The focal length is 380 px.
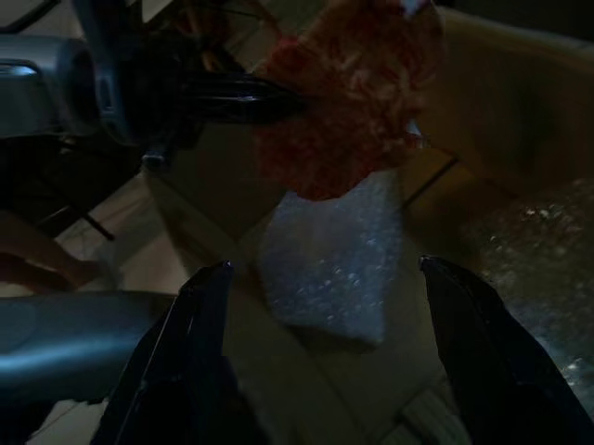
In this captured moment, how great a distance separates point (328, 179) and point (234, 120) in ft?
0.229

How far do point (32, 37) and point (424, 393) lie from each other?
0.370 metres

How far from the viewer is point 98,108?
20.0cm

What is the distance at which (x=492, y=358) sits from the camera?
72 millimetres

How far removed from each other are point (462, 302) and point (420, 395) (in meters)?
0.276

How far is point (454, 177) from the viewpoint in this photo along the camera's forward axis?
411 mm

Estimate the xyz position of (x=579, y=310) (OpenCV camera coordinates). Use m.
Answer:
(0.195, 0.064, 0.257)

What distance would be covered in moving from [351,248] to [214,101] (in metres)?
0.228

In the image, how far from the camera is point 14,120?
0.664 ft

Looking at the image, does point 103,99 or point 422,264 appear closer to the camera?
point 422,264

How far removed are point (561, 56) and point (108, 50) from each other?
260 mm

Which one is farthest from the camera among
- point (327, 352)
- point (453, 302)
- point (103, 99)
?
point (327, 352)

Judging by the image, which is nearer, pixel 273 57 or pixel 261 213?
pixel 273 57

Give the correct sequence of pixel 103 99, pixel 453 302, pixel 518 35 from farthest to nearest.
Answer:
pixel 518 35, pixel 103 99, pixel 453 302

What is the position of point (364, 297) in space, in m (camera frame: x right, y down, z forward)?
(0.064, 0.076, 0.357)

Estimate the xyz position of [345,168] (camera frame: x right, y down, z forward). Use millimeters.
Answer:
(31, -31, 237)

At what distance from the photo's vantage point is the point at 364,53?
0.647 ft

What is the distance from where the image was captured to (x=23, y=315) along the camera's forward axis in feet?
0.917

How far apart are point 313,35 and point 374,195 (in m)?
0.246

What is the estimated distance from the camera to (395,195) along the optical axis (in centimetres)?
41.2

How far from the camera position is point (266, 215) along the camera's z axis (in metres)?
0.469

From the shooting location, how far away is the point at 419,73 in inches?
8.22

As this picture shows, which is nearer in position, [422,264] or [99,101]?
[422,264]
